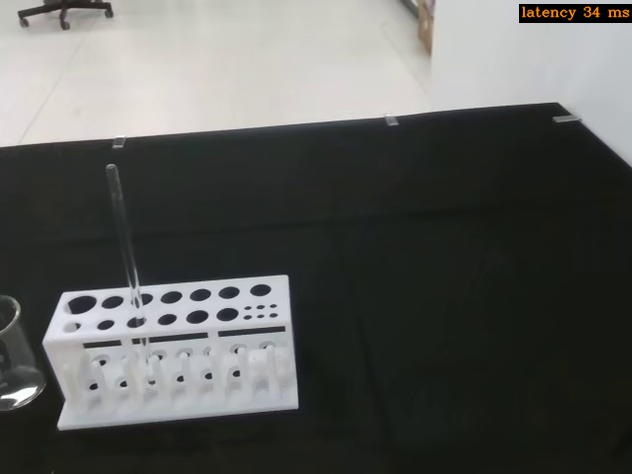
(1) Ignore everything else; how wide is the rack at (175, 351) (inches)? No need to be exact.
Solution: 5
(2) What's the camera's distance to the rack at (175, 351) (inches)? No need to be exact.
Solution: 25
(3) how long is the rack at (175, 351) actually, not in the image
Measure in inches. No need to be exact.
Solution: 9
